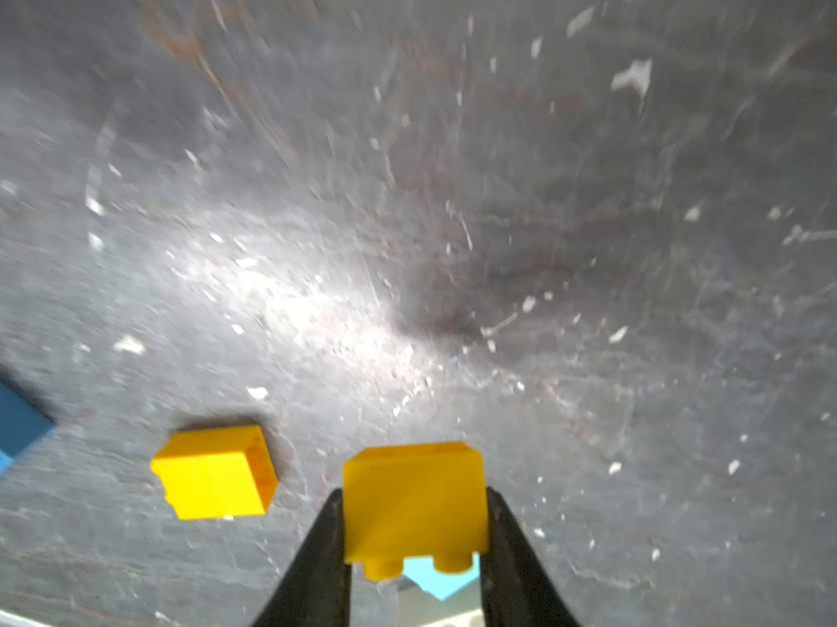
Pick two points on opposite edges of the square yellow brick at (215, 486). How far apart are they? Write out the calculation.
Physical size ≈ 3.5 cm
Edge pixels: (210, 430), (218, 517)
Size in pixels = √((218 − 210)² + (517 − 430)²) = 87 px
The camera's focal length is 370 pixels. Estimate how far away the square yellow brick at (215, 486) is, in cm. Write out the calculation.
Depth = focal length × physical size / size in pixels = 370 × 3.5 / 87 = 14.9 cm
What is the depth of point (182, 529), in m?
0.18
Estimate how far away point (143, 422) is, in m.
0.16
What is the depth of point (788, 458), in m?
0.16
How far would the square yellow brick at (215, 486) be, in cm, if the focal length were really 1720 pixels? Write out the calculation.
Depth = focal length × physical size / size in pixels = 1720 × 3.5 / 87 = 69.2 cm
